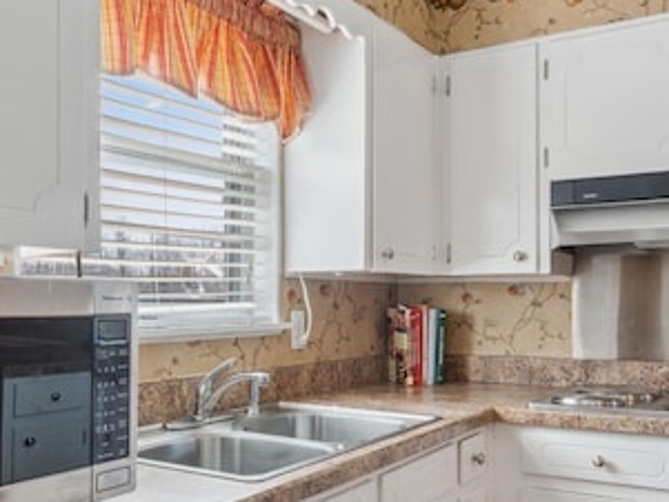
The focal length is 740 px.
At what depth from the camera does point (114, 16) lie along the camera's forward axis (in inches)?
67.6

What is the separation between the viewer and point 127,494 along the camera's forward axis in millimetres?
1213

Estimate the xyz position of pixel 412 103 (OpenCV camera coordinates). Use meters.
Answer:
(0.27, -0.51, 2.63)

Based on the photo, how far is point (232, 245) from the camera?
2.36 m

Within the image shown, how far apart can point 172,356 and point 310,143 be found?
2.86 ft

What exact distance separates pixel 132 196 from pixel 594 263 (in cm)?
171

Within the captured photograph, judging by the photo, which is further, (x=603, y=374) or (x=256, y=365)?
(x=603, y=374)

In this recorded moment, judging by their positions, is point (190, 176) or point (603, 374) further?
point (603, 374)

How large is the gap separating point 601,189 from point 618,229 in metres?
0.15

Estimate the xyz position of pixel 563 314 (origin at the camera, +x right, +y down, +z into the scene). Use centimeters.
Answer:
(86, 24, 282)

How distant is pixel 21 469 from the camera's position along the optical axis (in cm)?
102

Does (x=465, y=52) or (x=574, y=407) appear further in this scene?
(x=465, y=52)

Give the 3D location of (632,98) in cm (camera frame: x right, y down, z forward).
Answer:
(98, -50, 250)

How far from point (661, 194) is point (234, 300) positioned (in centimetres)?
139

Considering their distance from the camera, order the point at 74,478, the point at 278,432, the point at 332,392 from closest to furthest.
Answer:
1. the point at 74,478
2. the point at 278,432
3. the point at 332,392

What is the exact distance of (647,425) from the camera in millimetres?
2039

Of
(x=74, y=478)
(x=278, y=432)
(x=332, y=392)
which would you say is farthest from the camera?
(x=332, y=392)

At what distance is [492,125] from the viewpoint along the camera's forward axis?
8.97ft

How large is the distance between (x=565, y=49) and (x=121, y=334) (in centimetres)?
201

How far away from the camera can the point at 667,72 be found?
8.03 feet

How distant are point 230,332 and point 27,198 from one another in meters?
1.04

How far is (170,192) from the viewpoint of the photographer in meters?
2.09

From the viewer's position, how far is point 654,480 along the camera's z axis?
6.70 feet
